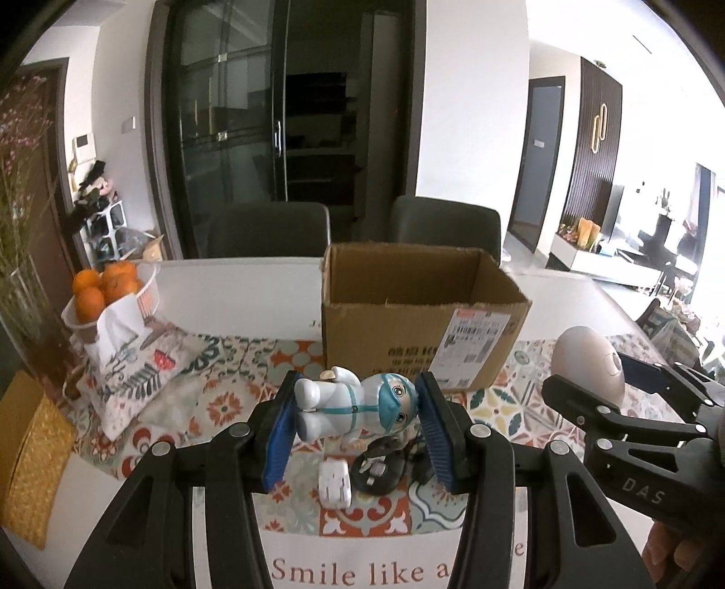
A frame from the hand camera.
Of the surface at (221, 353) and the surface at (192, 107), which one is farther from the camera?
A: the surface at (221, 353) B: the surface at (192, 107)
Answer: B
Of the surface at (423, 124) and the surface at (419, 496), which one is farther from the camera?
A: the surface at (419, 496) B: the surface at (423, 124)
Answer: B
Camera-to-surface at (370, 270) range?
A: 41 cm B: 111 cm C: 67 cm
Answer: A
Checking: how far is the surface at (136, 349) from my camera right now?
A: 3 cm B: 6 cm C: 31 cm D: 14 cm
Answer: C
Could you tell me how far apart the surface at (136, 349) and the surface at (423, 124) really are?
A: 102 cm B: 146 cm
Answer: B
